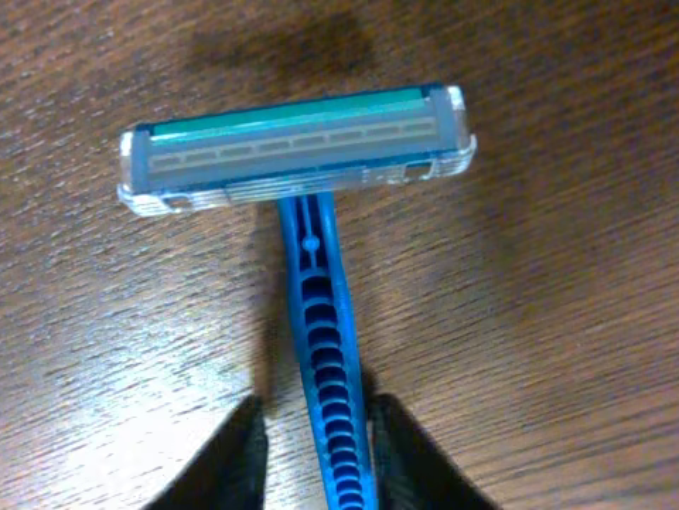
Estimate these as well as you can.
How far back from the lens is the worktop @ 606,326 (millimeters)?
92 millimeters.
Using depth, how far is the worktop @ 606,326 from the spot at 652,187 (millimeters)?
29 millimeters.
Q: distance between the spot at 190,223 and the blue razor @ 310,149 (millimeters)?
32 millimeters.
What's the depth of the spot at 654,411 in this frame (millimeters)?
103 millimeters.
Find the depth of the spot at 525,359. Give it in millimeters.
95 millimeters.
